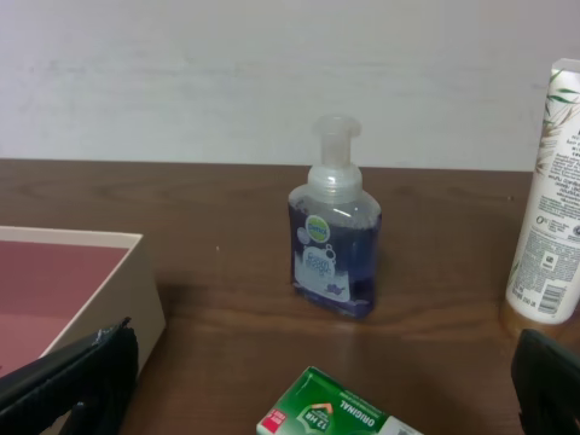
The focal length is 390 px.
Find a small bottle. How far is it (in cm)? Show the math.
Location: (332, 209)
Edges: (289, 216), (381, 216)
Span in the image = 381 − 289 = 92 px
Real span ≈ 7.5 cm
Distance from the camera = focal length × real span / span in the image = 390 × 7.5 / 92 = 31.8 cm
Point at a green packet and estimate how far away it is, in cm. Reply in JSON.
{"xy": [317, 410], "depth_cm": 23.4}
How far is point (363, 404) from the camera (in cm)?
23.8
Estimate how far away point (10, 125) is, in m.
0.61
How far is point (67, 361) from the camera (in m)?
0.07
